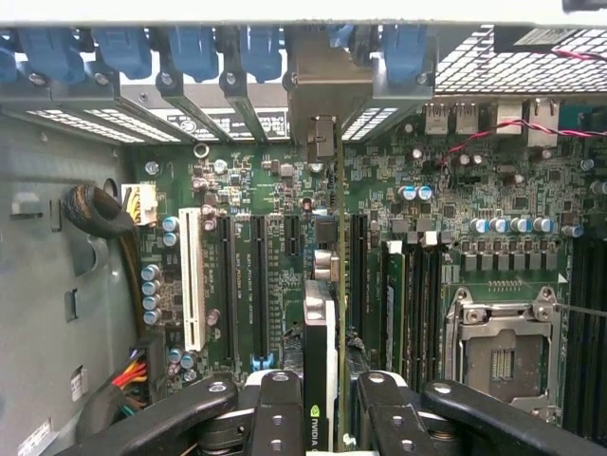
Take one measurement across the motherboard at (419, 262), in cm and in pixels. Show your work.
Actual size: about 27.5 cm
Opposite edges: (141, 240), (571, 275)
Size in pixels = sqrt((571 - 141)^2 + (275 - 240)^2) = 431 px
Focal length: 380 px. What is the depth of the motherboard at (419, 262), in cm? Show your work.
Depth = focal length * actual size / size in pixels = 380 * 27.5 / 431 = 24.2 cm
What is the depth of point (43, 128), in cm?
15.4
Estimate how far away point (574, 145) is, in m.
0.232
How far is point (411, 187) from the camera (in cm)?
22.4
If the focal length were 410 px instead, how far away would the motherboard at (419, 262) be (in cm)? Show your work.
Depth = focal length * actual size / size in pixels = 410 * 27.5 / 431 = 26.2 cm
